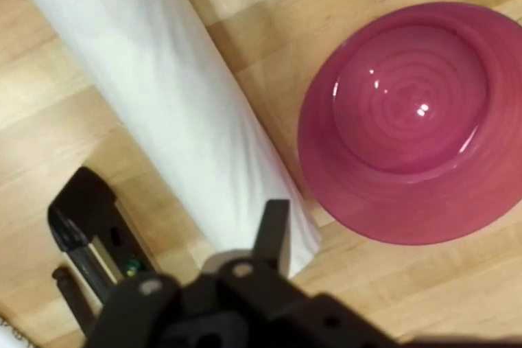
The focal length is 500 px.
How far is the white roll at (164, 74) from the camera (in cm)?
21.5
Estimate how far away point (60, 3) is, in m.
0.187
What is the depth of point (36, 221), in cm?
29.1
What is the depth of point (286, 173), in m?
0.248
